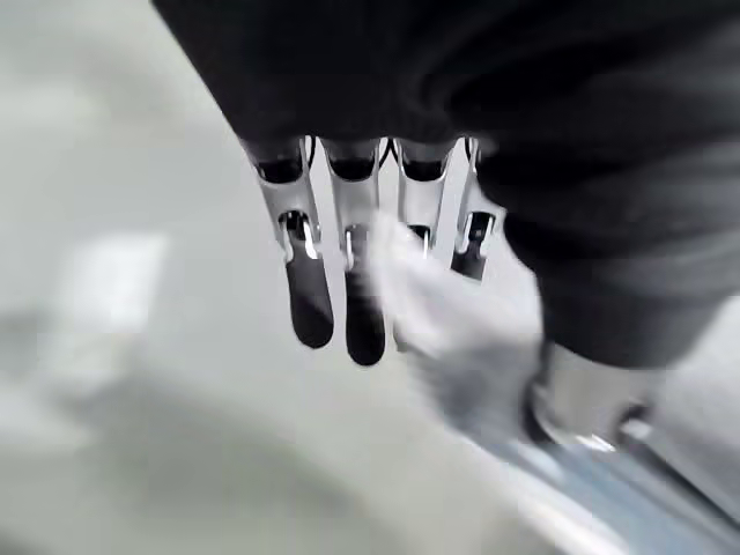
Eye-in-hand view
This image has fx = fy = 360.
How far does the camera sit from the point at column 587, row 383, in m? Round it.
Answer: Approx. 0.09 m.
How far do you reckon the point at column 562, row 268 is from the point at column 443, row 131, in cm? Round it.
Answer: Approx. 3 cm.
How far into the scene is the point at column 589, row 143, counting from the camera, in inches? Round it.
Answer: Approx. 2 in.
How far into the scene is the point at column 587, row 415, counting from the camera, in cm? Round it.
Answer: Approx. 10 cm.
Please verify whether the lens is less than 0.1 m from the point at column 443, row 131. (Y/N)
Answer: Y.
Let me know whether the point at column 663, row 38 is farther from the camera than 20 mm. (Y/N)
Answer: Y.
